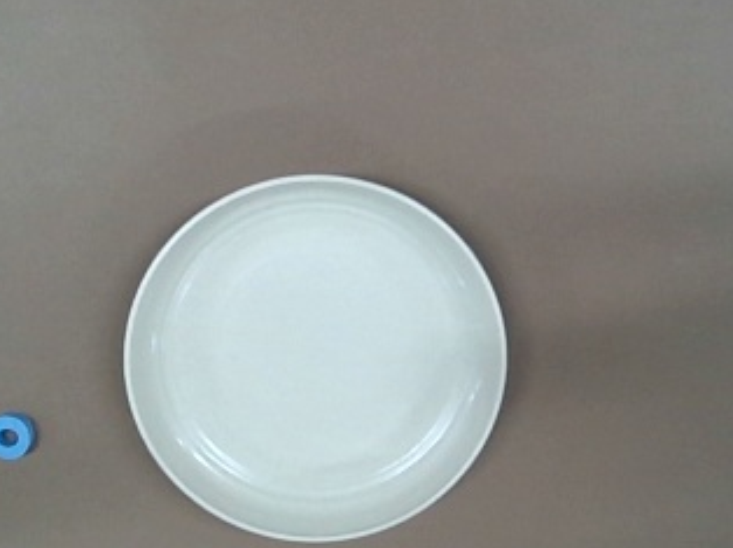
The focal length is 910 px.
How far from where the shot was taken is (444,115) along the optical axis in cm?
47.1

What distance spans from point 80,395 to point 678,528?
0.346m

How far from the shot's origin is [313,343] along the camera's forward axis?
1.607 ft

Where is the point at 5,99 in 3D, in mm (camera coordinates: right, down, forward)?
(-186, -91, 463)

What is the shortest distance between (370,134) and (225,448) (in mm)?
188

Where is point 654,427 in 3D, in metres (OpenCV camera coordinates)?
(0.162, 0.086, 0.507)

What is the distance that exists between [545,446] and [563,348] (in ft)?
0.188

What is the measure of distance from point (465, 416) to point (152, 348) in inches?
6.71

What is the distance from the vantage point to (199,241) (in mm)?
467

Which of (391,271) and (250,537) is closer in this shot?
(391,271)

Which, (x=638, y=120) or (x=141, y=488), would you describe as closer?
(x=638, y=120)

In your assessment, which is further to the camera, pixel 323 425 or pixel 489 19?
pixel 323 425

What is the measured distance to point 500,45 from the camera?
1.525 feet

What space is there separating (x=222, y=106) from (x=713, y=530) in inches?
14.37

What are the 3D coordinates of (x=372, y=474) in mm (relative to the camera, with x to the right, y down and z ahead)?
(3, 111, 503)

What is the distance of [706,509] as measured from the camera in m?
0.518

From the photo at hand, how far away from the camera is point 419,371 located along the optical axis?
0.494 meters

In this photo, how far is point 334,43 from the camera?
1.517 ft

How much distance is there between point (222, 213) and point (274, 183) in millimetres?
32

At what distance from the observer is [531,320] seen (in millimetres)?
494

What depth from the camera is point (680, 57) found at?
46.8cm
